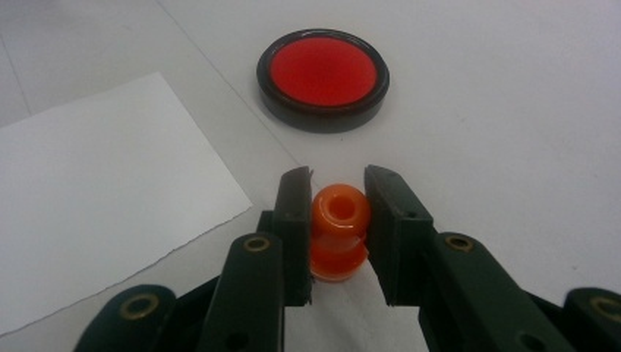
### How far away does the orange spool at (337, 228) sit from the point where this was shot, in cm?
It's about 8.5 centimetres away.

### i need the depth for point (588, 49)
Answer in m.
I'd estimate 0.207 metres.

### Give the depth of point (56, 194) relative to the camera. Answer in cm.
Somewhere near 13.4 centimetres.

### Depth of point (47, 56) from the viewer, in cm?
Roughly 18.2 centimetres.

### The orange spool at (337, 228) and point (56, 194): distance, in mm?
Best guess: 125 millimetres.

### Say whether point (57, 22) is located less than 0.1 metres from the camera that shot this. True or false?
false

